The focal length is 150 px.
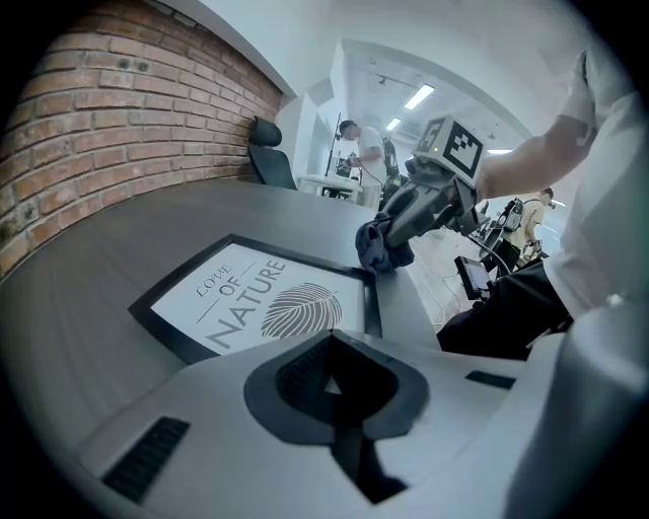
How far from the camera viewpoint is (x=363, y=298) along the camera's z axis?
157 mm

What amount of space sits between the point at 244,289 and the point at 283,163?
3.965ft

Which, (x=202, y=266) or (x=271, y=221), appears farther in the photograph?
(x=271, y=221)

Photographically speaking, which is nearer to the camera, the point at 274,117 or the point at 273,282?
the point at 273,282

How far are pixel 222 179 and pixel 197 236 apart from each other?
0.628 meters

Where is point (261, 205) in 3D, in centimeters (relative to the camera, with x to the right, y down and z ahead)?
(-17.3, -13.0, 36.6)

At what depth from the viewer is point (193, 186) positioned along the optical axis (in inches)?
17.72

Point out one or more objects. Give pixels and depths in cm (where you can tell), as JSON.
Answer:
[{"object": "cloth", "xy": [381, 249], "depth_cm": 19.9}, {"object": "person", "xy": [358, 152]}]

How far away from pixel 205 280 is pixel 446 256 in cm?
359.1

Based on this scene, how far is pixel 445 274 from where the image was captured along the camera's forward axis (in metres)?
2.220

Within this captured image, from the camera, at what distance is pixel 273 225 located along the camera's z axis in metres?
0.275

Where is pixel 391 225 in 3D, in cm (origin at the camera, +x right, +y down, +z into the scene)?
(8.6, -4.1, 19.7)

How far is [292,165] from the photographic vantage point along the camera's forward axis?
1182mm

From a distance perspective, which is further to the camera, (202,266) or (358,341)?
(202,266)

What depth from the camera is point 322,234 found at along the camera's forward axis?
11.17 inches

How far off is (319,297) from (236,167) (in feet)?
3.344

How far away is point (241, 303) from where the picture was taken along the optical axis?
11.7 cm

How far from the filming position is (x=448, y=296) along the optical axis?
176.2 cm
